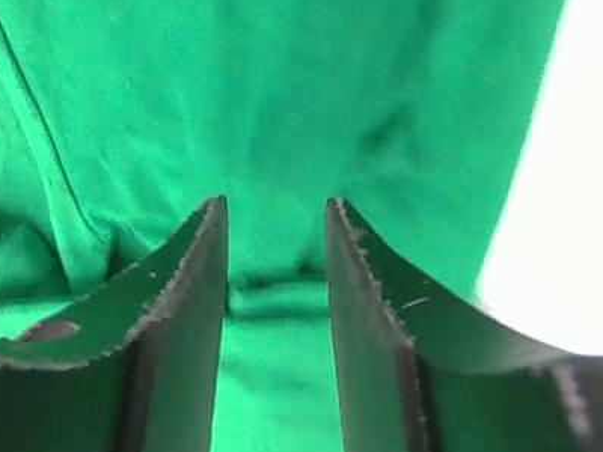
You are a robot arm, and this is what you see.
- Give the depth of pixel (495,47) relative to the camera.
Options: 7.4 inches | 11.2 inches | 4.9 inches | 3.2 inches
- 7.4 inches
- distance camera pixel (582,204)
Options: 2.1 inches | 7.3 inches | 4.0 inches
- 7.3 inches
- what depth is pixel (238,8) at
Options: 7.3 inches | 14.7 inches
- 7.3 inches
